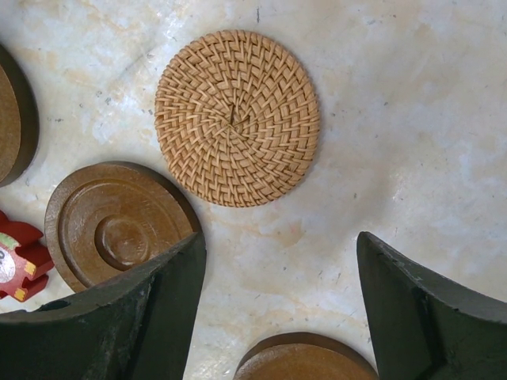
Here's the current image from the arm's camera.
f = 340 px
the woven coaster located at x=237, y=123_width (cm): 9.6
measured depth of the wooden coaster located at x=120, y=215 (cm): 22.1
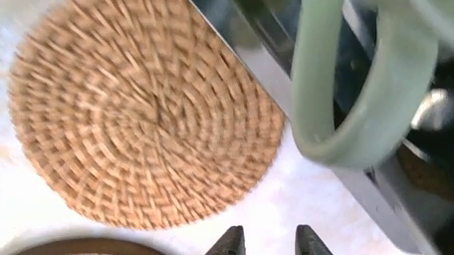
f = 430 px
measured depth of the woven coaster located at x=147, y=119 (cm): 16.4
